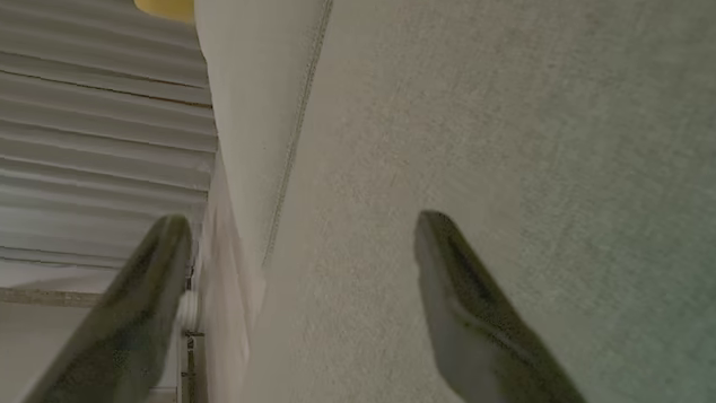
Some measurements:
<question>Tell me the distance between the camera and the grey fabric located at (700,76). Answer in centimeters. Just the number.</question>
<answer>12.7</answer>
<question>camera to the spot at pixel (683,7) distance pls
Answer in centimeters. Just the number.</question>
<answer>13.2</answer>
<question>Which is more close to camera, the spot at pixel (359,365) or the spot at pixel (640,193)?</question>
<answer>spot at pixel (640,193)</answer>
